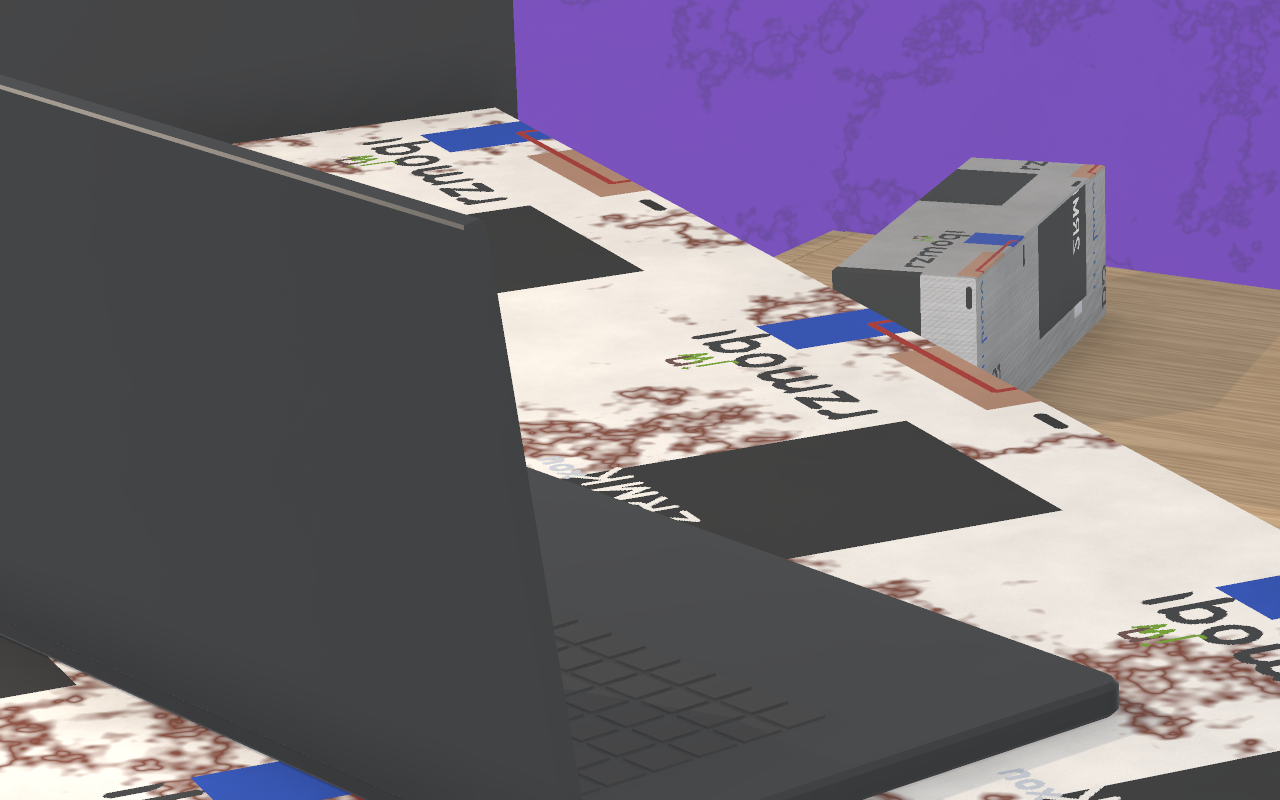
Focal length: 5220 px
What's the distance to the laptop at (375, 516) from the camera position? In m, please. 1.63 meters.
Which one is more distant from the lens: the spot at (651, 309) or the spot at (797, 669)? The spot at (651, 309).
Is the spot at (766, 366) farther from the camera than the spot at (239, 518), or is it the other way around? The spot at (766, 366).
